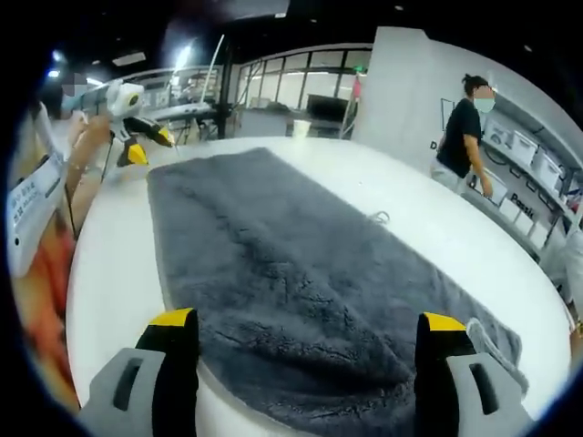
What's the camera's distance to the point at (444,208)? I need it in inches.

18.4in.

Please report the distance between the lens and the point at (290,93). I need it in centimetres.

396.6cm.

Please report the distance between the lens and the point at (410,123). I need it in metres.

1.982m.

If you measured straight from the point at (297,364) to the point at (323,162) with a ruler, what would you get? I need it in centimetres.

51.4cm.

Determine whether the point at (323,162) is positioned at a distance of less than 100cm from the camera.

Yes.

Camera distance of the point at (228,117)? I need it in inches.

25.2in.

